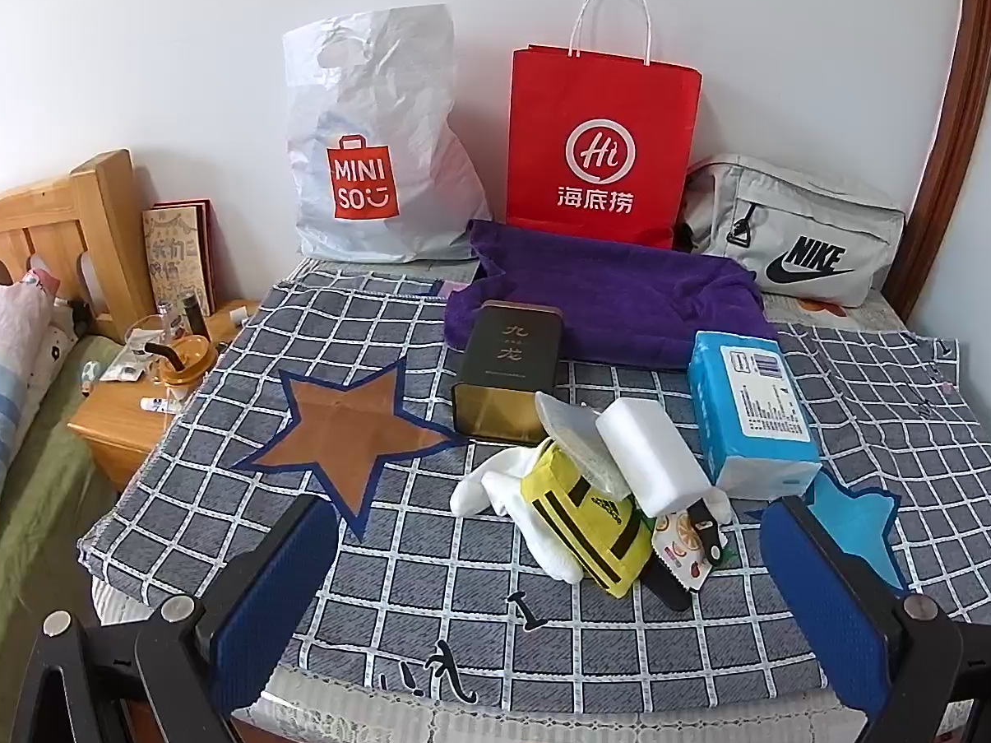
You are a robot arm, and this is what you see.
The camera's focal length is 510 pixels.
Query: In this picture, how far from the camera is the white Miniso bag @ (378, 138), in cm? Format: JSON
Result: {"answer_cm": 49.1}
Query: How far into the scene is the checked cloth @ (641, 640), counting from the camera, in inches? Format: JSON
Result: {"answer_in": 11.5}
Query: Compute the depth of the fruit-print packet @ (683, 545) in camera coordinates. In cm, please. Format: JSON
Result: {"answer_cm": 32.8}
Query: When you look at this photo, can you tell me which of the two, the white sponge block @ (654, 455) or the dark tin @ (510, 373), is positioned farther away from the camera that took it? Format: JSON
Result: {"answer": "dark tin"}
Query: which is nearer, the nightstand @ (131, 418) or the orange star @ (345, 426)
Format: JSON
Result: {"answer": "orange star"}
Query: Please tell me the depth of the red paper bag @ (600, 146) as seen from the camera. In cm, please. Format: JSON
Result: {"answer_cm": 58.2}
